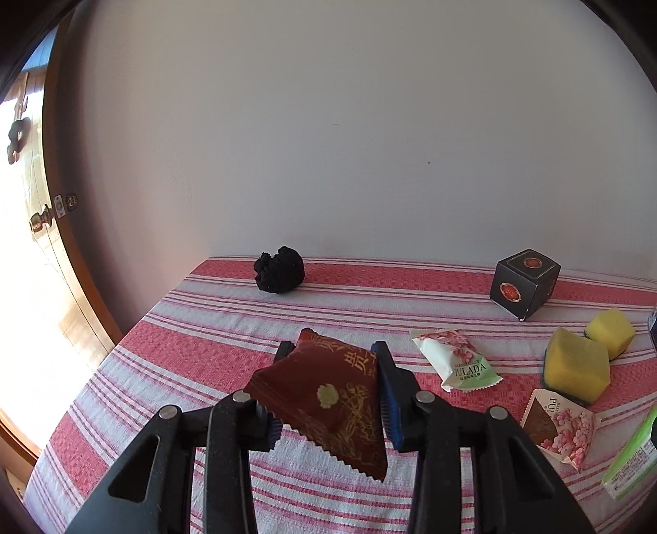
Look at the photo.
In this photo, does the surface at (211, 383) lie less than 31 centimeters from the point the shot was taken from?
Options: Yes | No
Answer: Yes
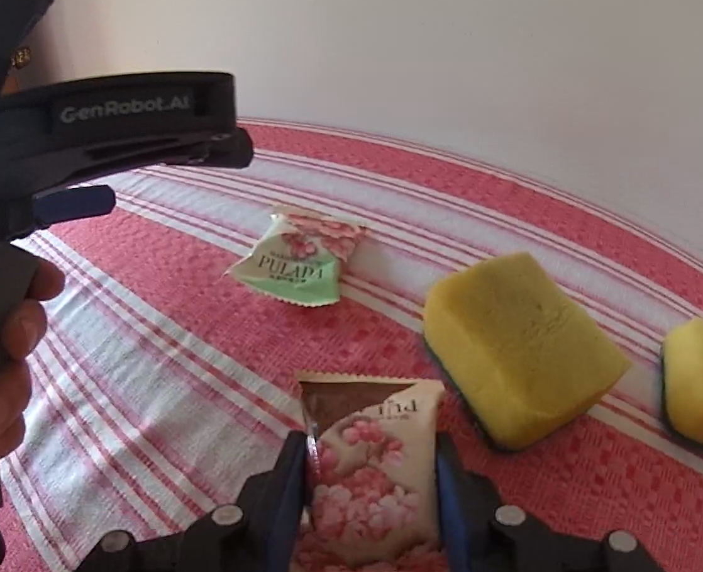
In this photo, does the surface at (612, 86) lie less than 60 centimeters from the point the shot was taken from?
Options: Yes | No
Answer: Yes
